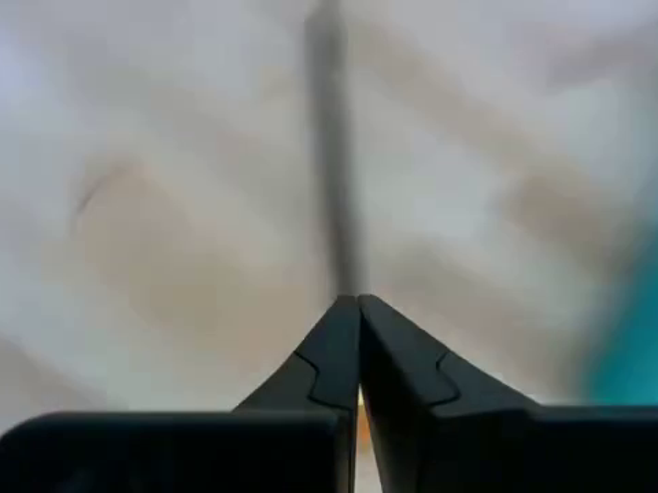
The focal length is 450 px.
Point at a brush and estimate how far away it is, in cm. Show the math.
Position in the image: (329, 137)
Endpoints: (314, 149), (350, 146)
Apparent size = √((350 − 314)² + (149 − 146)²) = 36 px
True size ≈ 1.5 cm
Distance from the camera = focal length × true size / apparent size = 450 × 1.5 / 36 = 18.8 cm
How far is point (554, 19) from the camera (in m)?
0.185
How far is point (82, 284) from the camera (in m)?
0.178
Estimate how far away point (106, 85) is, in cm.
17.5
